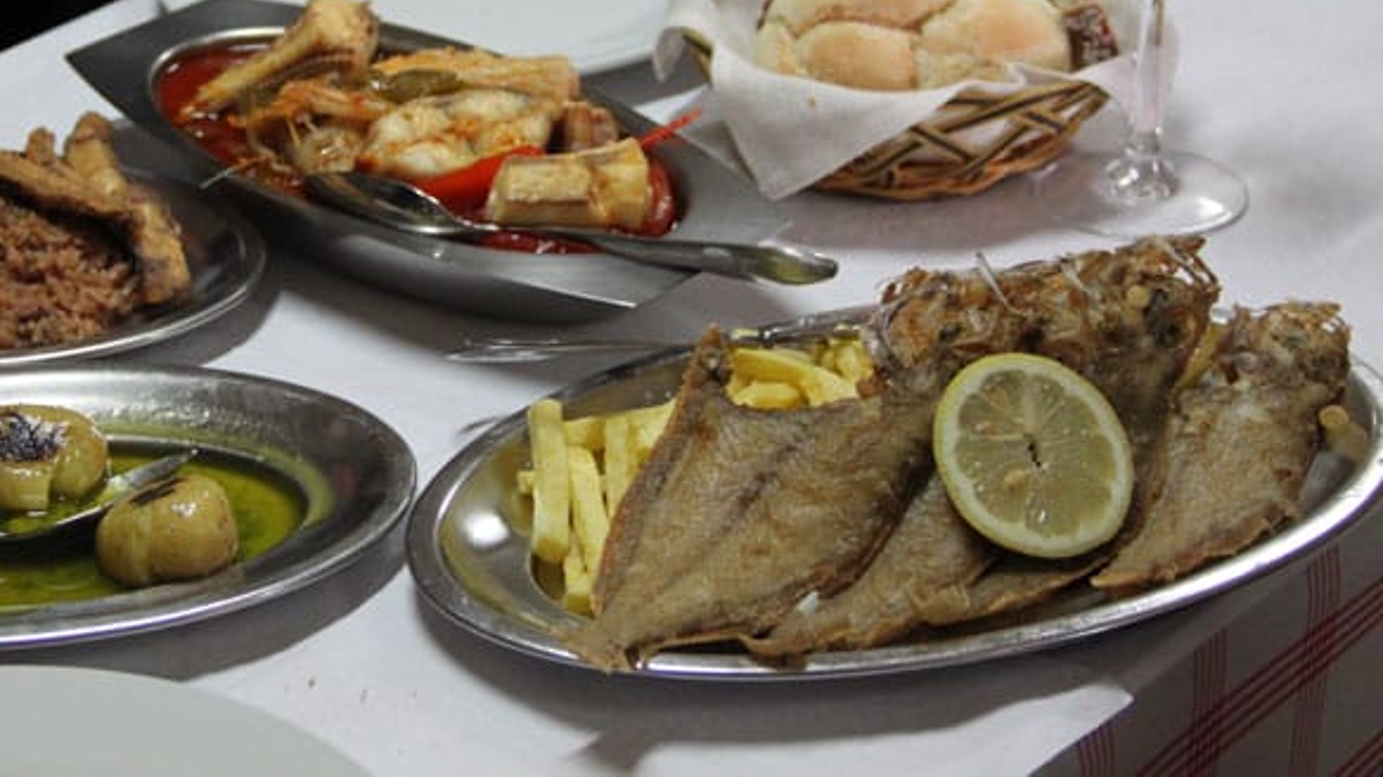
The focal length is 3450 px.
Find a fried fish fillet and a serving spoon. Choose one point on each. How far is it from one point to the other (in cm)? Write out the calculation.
Fried fish fillet: at (872, 467), depth ≈ 96.2 cm
Serving spoon: at (95, 510), depth ≈ 100.5 cm
Offset across the image ≈ 22.1 cm
Depth offset = 100.5 - 96.2 = 4.3 cm
Total distance = √(offset across the image² + depth offset²) = √(22.1² + 4.3²) = 22.5 cm
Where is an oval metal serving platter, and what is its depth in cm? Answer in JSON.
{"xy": [119, 401], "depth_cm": 107.3}
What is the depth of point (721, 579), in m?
0.934
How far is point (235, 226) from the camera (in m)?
1.176
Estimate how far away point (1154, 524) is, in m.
0.966
